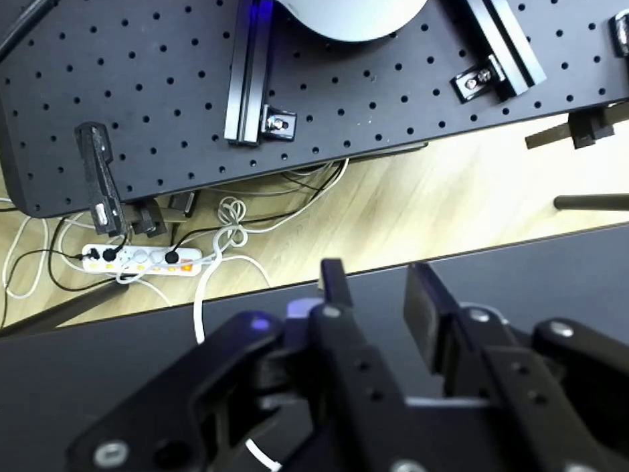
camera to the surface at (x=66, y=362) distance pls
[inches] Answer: 23.9 inches
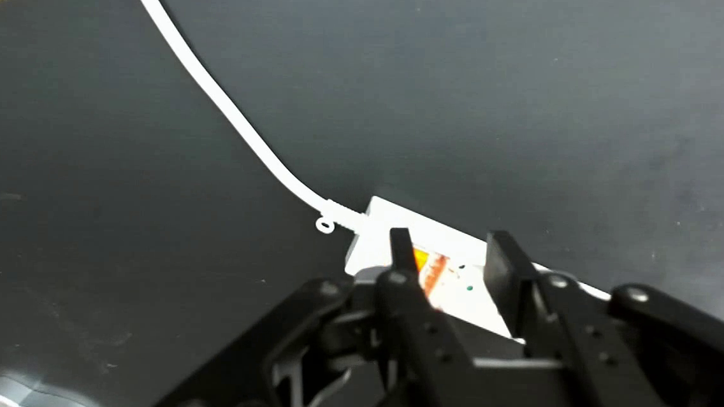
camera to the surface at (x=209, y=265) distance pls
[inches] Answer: 14.4 inches
